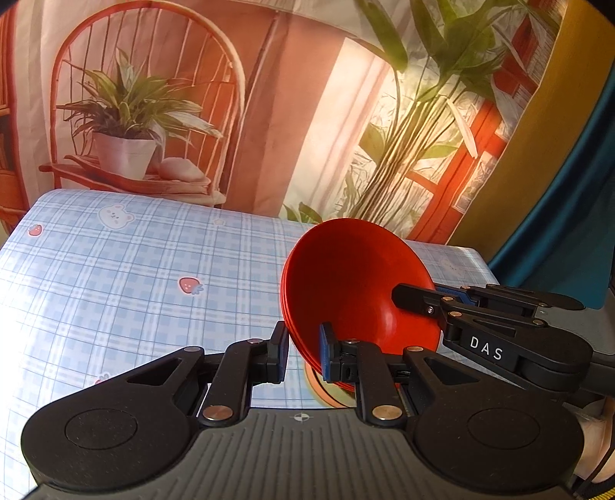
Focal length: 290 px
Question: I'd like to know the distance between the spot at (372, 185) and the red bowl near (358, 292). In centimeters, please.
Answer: 32.7 cm

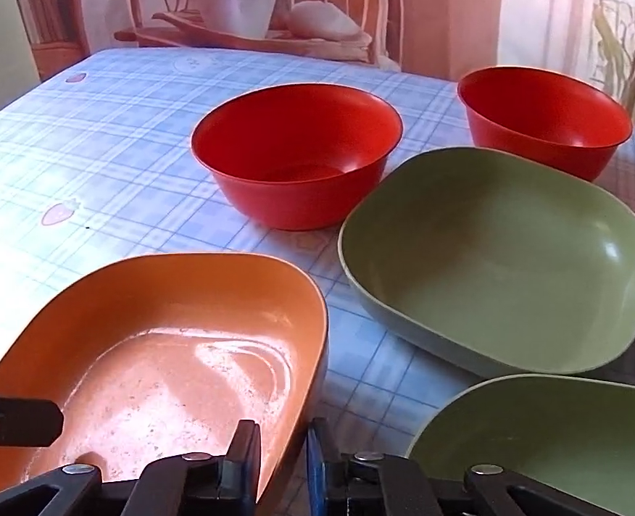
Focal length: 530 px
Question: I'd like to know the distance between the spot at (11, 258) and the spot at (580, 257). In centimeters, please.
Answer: 33.6 cm

